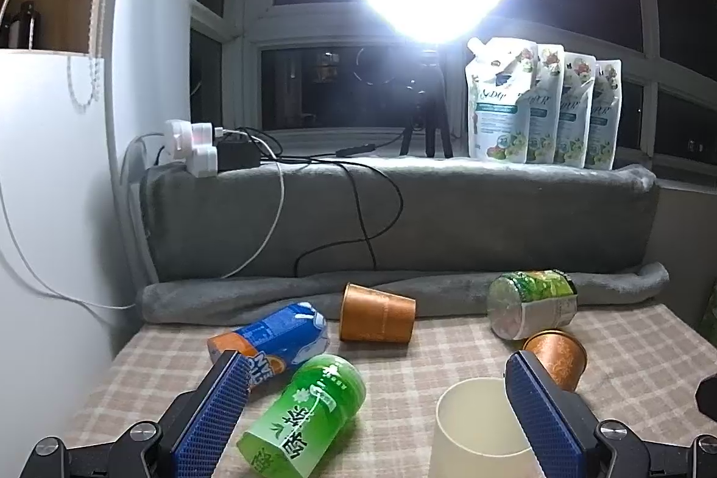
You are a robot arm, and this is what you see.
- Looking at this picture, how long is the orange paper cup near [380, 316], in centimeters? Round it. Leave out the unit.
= 8
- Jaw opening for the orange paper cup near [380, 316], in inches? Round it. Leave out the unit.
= 2
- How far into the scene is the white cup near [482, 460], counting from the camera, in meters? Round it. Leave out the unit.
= 0.18
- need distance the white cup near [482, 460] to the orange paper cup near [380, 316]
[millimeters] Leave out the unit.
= 245
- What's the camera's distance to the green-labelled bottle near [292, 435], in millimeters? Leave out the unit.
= 237
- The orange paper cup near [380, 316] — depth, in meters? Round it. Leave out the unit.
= 0.42
